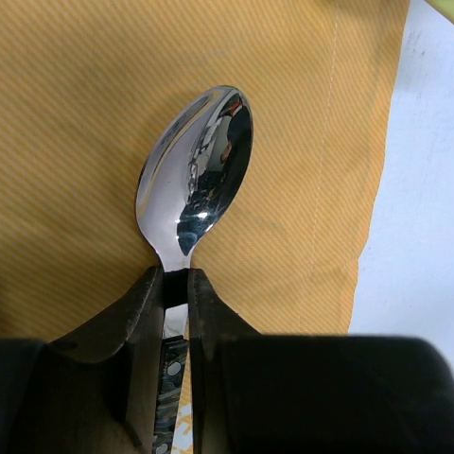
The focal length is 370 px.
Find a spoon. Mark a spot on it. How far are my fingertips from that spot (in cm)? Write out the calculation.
Where the fingertips would meet: at (176, 275), depth ≈ 14.9 cm
Spoon: at (195, 167), depth ≈ 11.2 cm
Ahead = object depth - fingertip depth = 11.2 - 14.9 = -3.7 cm
Right of the fingertips ≈ 0.7 cm
Down from the fingertips ≈ -3.7 cm
Distance = sqrt(ahead^2 + right^2 + down^2) = sqrt((-3.7)^2 + 0.7^2 + (-3.7)^2) = 5.3 cm
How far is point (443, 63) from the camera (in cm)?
19.7
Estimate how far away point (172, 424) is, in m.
0.16
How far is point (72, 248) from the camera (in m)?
0.12
